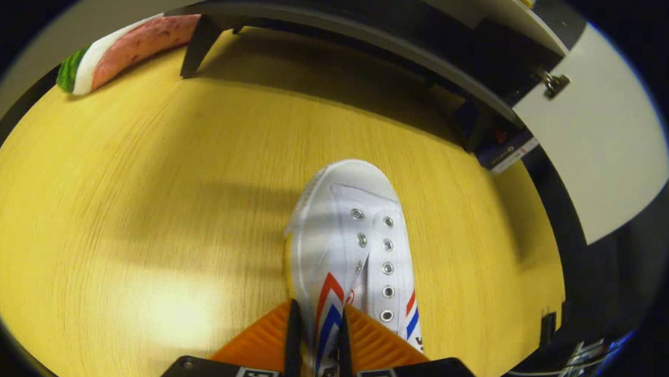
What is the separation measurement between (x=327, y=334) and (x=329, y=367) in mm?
24

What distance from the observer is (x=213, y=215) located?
155 millimetres

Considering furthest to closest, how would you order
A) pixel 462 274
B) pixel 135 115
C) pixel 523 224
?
1. pixel 523 224
2. pixel 462 274
3. pixel 135 115

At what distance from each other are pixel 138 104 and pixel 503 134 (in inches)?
20.41

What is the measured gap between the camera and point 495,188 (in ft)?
1.149

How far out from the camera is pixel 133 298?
9.9 cm

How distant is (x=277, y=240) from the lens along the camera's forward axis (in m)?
0.164

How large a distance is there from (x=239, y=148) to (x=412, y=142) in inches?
8.46

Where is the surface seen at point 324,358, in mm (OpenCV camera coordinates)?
(-4, 103, 98)

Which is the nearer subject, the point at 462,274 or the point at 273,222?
the point at 273,222

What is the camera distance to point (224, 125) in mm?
200

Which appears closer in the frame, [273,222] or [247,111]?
[273,222]

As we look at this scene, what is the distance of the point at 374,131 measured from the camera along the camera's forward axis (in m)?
0.278

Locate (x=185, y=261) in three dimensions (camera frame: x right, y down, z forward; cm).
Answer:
(-9.9, 5.4, 12.9)

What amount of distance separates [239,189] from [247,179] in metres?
0.012

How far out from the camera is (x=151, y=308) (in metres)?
0.102

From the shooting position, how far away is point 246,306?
130 mm

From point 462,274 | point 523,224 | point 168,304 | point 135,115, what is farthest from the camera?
point 523,224

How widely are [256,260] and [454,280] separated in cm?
19.3

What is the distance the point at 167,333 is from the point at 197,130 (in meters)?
0.190

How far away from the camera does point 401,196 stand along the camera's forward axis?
236 millimetres

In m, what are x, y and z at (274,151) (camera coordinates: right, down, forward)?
(-0.053, -0.038, 0.206)

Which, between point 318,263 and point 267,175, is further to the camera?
point 267,175
